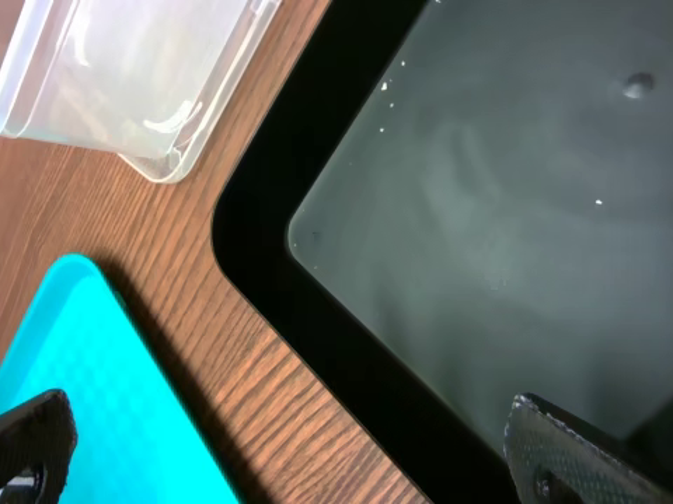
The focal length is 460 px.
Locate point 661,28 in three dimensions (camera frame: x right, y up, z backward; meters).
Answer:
(0.101, 0.070, -0.152)

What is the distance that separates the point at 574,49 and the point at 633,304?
0.087 meters

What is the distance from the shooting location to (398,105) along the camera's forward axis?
193 millimetres

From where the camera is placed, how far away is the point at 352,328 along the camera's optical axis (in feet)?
0.637

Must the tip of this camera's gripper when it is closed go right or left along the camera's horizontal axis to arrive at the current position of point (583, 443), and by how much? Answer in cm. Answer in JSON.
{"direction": "right", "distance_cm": 4.9}

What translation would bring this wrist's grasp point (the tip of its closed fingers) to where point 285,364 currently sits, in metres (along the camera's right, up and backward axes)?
(-0.014, -0.020, -0.123)

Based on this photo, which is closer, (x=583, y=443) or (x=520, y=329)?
(x=583, y=443)

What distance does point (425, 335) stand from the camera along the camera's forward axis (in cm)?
18.5

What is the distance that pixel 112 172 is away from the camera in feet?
0.957

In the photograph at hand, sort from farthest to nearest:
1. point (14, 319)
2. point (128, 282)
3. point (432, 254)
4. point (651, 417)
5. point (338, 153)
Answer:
1. point (14, 319)
2. point (128, 282)
3. point (338, 153)
4. point (432, 254)
5. point (651, 417)

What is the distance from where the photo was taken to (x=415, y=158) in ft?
0.621

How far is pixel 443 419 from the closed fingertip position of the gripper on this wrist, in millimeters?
99

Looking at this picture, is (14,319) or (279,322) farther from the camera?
(14,319)

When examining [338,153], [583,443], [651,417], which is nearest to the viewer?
[583,443]

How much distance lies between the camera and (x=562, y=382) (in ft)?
0.529

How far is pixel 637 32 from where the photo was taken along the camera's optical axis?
0.509 feet

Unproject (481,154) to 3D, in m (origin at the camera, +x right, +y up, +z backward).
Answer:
(0.054, 0.037, -0.177)

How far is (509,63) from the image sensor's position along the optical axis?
174 millimetres

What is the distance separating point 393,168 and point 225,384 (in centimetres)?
13.9

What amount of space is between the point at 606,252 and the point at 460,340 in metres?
0.057

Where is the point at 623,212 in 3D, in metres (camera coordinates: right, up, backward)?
(0.091, 0.013, -0.155)

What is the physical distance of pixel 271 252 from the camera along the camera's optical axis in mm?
208

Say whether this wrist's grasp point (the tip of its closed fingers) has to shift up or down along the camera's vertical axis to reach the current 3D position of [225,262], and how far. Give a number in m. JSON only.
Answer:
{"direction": "up", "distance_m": 0.030}

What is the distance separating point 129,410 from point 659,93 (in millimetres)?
294

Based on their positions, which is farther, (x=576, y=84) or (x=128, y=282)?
(x=128, y=282)

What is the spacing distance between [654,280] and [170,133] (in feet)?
0.741

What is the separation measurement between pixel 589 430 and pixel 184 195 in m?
0.228
